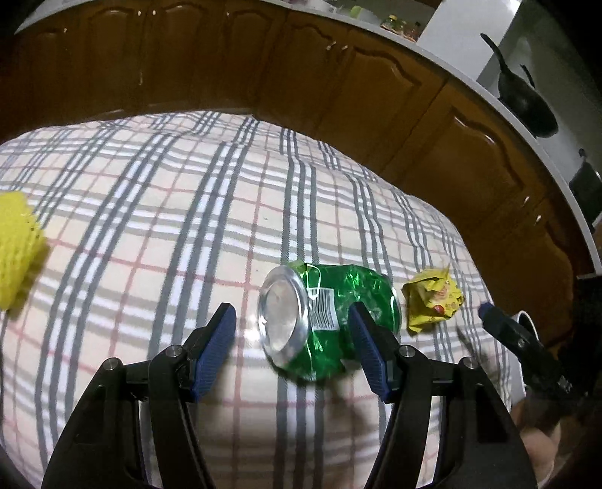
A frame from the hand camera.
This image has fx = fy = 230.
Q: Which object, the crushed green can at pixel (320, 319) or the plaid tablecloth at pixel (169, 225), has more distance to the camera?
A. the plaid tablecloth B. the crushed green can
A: A
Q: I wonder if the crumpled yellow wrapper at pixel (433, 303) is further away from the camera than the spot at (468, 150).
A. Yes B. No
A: B
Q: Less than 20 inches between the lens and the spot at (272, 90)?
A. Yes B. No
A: B
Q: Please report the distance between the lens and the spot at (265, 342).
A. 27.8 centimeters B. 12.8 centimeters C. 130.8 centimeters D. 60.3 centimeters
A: B
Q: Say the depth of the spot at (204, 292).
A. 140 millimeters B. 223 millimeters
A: A
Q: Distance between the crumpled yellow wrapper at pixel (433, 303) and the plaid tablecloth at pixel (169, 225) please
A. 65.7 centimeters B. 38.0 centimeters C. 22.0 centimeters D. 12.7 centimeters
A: C
